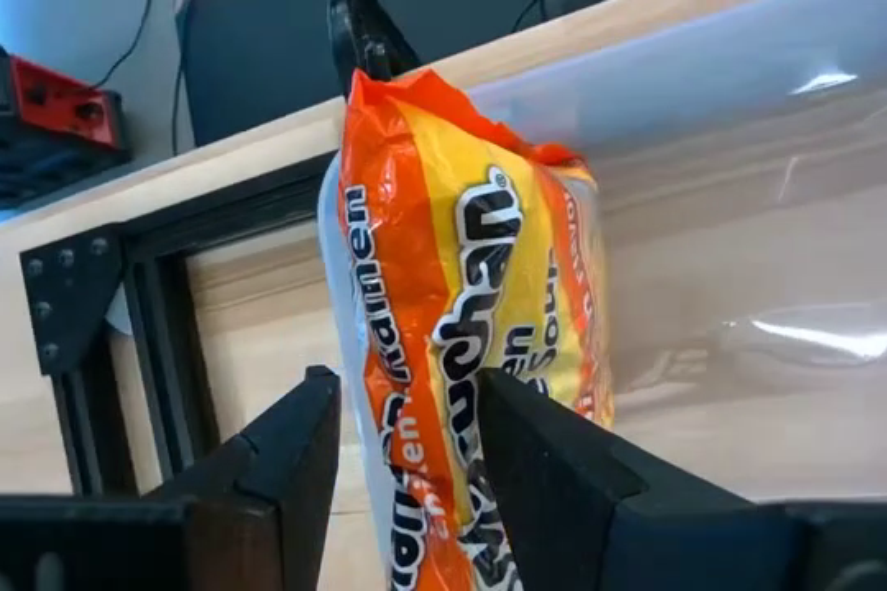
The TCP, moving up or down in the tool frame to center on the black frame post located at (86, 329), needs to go 4 cm down.
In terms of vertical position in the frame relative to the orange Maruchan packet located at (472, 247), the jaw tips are further down.
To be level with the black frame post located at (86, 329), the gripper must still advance 12 cm.
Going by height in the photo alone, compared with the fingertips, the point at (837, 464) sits lower.
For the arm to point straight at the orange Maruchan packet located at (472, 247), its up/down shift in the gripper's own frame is 3 cm up.
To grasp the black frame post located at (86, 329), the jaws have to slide left.
